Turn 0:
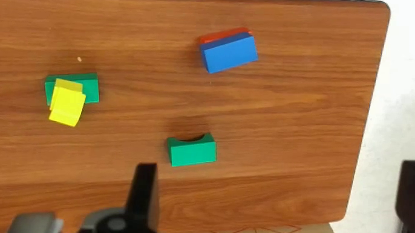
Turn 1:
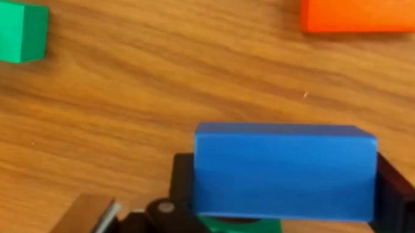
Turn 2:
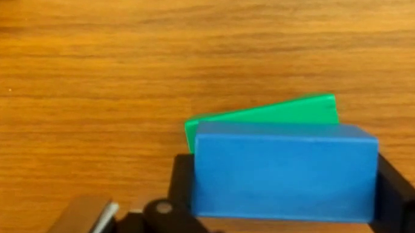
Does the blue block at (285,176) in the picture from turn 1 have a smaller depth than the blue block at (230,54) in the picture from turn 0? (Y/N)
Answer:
Y
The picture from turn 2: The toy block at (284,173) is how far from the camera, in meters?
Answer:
Roughly 0.151m
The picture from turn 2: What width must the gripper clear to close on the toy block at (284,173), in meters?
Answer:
Roughly 0.035m
